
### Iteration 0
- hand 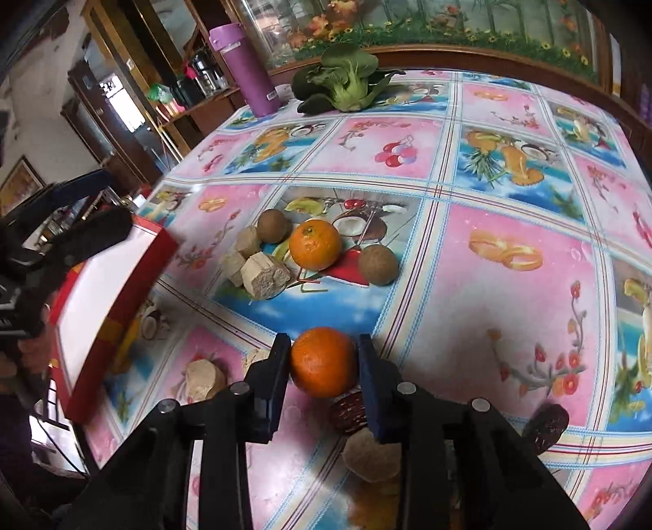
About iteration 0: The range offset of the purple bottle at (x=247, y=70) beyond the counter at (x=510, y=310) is 21.9 centimetres.

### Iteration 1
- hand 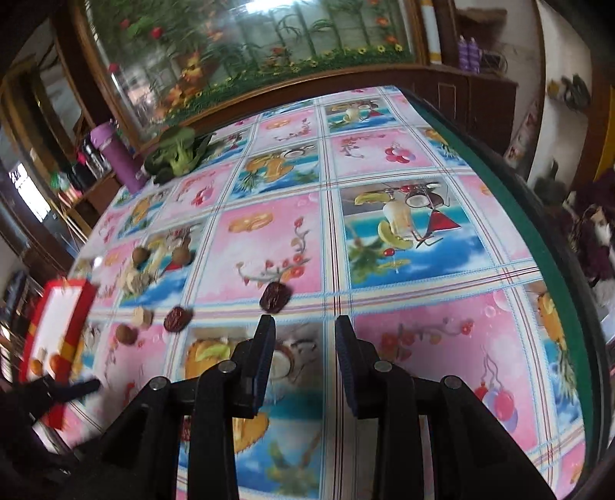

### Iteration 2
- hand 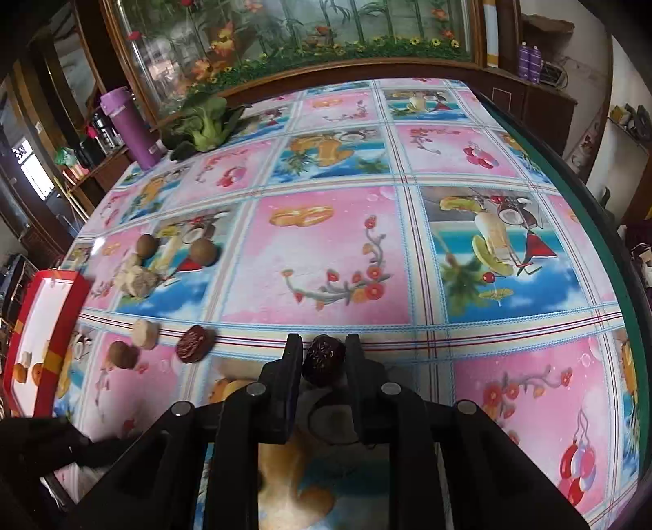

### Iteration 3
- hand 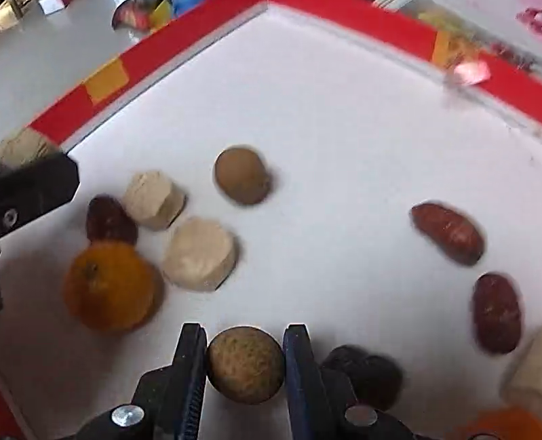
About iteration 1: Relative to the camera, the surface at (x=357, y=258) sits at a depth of 19.1 centimetres.
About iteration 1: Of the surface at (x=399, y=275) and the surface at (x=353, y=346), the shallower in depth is the surface at (x=353, y=346).
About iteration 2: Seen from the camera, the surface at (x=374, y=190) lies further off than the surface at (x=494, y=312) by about 8.4 centimetres.
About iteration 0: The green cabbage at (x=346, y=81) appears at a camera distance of 25.5 centimetres.
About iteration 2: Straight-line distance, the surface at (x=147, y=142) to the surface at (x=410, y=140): 52.1 centimetres.
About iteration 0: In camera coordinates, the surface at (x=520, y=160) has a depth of 16.2 centimetres.
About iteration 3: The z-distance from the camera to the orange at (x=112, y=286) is 12.9 centimetres.
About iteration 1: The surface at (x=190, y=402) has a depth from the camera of 6.4 centimetres.
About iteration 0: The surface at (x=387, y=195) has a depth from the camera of 18.2 centimetres.
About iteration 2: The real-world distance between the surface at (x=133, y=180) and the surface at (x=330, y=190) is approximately 49.0 centimetres.
